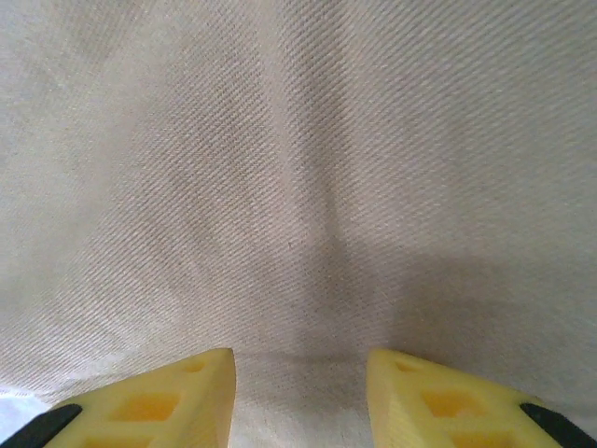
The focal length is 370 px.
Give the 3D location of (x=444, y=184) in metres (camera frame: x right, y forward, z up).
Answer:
(0.034, 0.085, 0.010)

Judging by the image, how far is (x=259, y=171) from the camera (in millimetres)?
102

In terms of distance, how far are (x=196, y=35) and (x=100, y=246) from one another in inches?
3.36

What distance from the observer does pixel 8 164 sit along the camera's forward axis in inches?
5.68

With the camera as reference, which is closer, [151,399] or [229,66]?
[151,399]

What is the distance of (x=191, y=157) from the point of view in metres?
0.110

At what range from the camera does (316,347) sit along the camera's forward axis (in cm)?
11.2

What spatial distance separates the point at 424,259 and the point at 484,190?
22 mm

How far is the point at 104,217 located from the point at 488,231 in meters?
0.124

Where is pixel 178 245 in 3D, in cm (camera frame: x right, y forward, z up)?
(-4.0, 12.2, -0.6)

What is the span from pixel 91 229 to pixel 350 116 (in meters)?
0.105

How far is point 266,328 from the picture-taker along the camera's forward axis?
11.8cm

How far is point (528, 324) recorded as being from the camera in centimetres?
8.6

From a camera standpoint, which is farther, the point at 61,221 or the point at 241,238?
the point at 61,221

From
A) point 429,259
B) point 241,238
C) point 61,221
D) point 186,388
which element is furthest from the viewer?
point 61,221

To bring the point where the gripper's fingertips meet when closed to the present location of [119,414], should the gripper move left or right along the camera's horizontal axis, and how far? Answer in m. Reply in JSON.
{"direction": "left", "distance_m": 0.032}

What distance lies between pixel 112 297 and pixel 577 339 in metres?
0.149

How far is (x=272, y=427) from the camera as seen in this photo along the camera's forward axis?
0.427 ft

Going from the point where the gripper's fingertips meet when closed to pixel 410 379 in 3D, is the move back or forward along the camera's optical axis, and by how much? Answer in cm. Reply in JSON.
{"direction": "back", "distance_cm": 2.0}

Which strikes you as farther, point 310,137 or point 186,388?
point 310,137

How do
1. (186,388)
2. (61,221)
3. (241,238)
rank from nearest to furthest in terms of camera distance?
(186,388)
(241,238)
(61,221)

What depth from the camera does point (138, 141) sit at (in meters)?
0.115

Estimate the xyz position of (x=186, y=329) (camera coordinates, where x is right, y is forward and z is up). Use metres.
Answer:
(-0.041, 0.132, -0.036)

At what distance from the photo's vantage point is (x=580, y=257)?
3.08 inches

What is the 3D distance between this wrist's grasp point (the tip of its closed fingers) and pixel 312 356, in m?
0.021

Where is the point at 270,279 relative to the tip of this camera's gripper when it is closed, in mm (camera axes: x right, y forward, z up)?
(-9, 18, 20)

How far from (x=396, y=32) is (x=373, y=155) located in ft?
0.089
